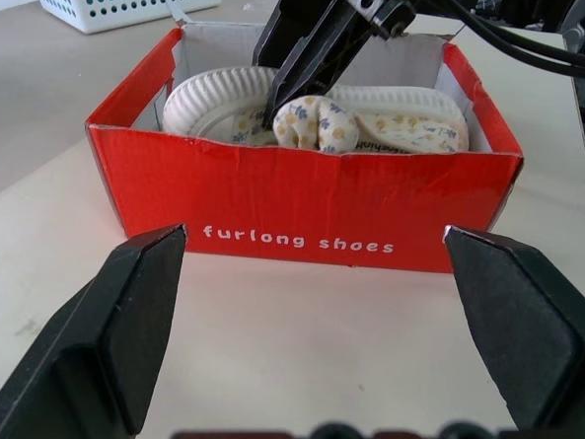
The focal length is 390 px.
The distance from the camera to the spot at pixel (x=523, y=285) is 0.072 m.
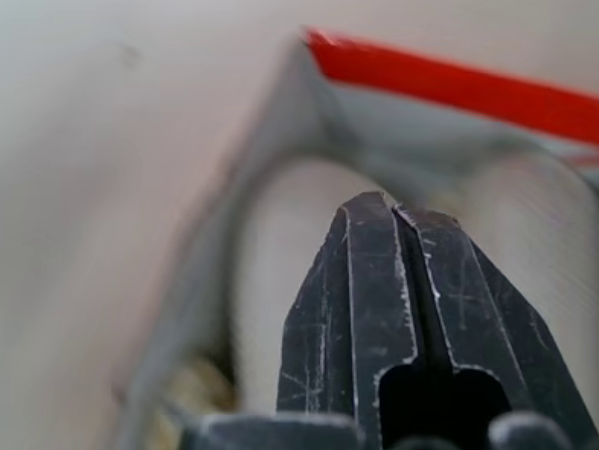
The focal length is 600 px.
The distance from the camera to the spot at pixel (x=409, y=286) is 0.070 m.
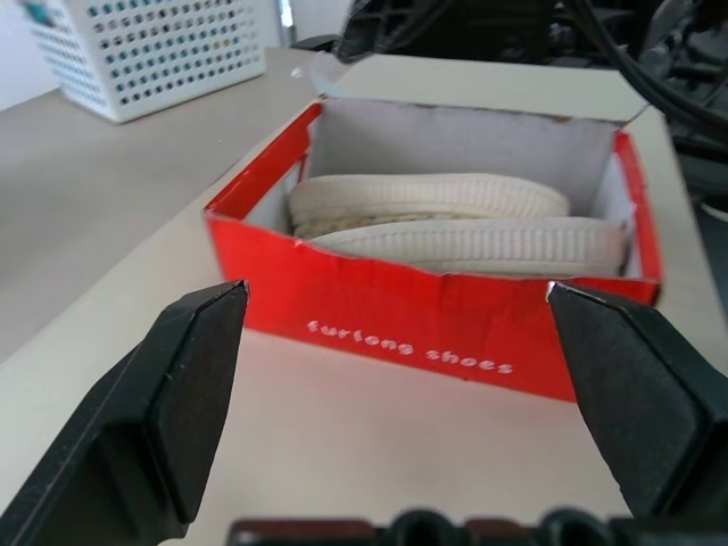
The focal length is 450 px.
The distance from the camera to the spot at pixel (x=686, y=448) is 0.060 m.
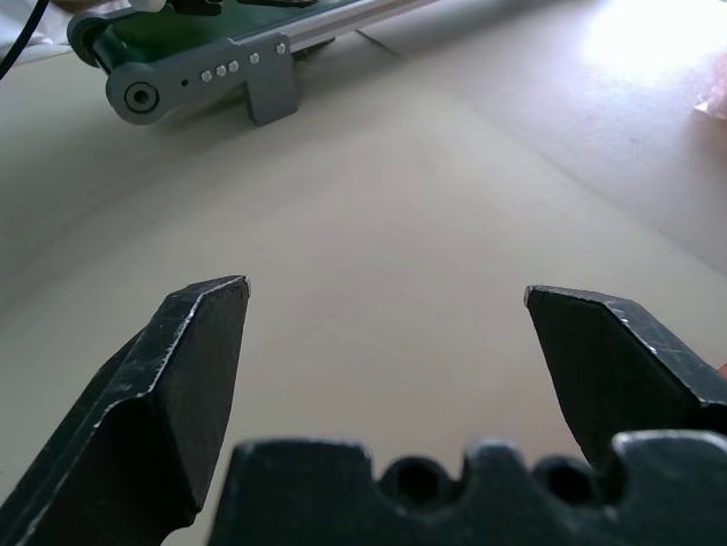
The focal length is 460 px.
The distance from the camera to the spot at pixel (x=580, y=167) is 0.297 m.
